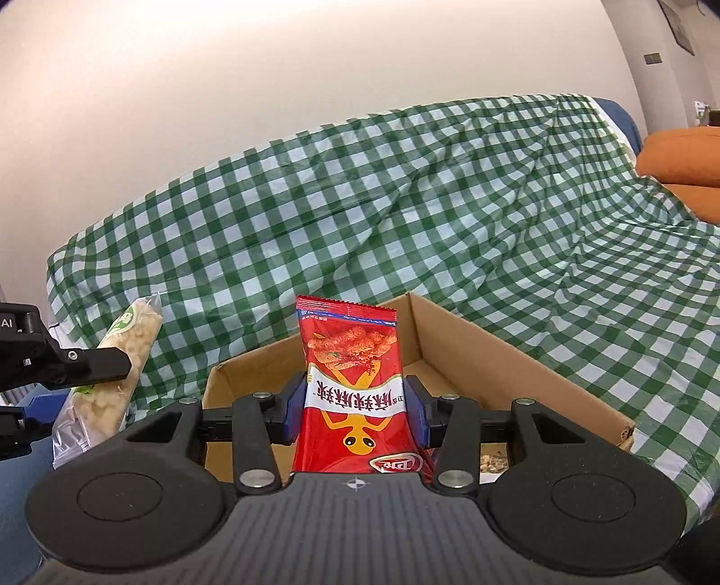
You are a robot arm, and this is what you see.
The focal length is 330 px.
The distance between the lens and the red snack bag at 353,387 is 132 millimetres.
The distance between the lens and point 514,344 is 473 millimetres.
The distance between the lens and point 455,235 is 686 millimetres.
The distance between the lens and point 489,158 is 722 millimetres.
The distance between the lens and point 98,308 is 548 millimetres.
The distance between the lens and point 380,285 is 671 millimetres.
